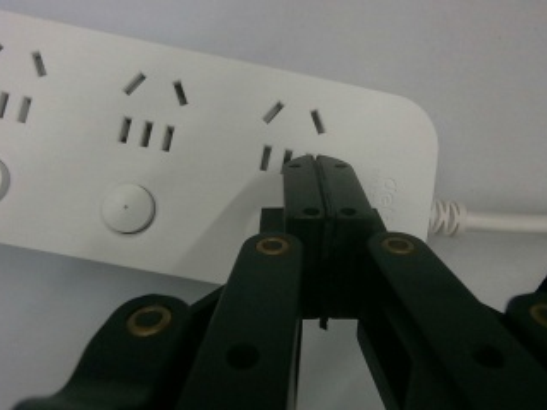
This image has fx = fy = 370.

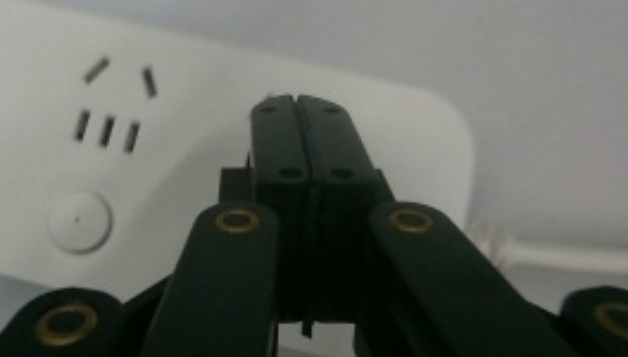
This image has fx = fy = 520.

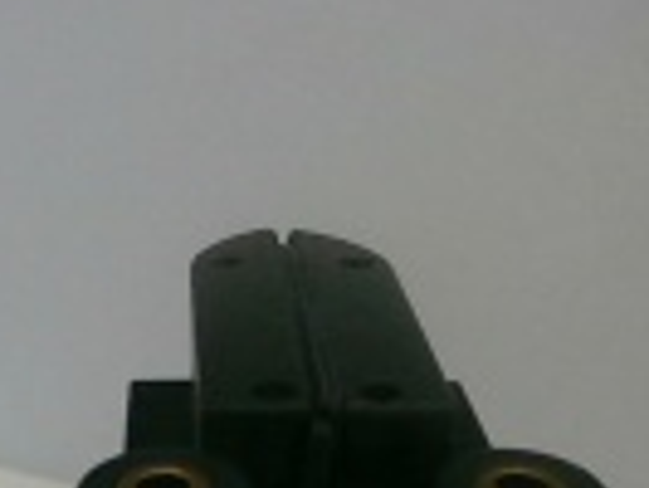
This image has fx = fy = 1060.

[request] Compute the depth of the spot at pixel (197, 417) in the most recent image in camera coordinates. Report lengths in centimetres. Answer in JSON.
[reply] {"value_cm": 8.5}
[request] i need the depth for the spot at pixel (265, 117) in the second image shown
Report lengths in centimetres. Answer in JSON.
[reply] {"value_cm": 10.3}
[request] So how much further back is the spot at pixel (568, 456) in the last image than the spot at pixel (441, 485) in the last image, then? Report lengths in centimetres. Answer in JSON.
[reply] {"value_cm": 16.5}
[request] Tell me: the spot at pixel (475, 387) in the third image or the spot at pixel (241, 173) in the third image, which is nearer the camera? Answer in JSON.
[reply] {"value": "spot at pixel (475, 387) in the third image"}
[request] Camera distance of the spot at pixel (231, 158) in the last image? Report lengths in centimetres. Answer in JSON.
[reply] {"value_cm": 29.5}
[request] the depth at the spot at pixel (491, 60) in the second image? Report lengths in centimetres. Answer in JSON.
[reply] {"value_cm": 16.6}
